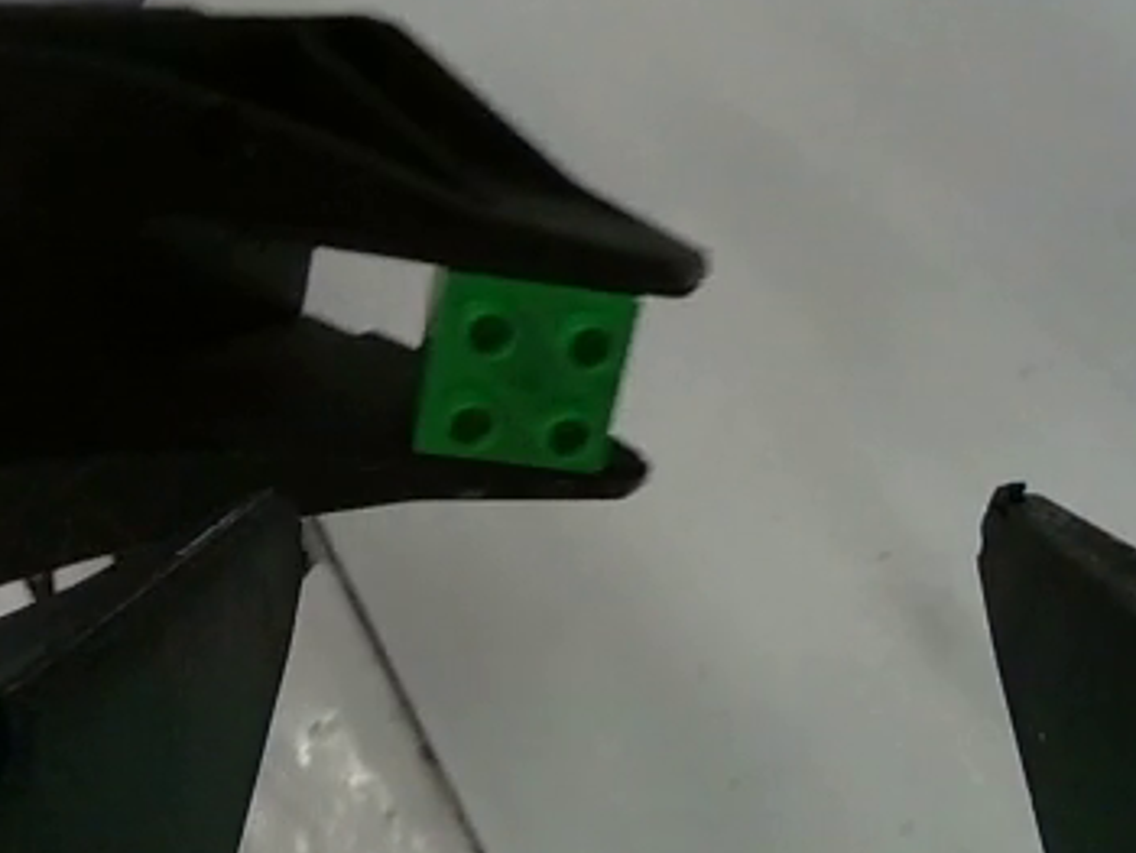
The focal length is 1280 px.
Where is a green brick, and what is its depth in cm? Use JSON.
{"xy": [520, 358], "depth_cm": 20.0}
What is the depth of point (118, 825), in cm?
10.0
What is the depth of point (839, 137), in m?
0.41
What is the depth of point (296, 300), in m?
0.25
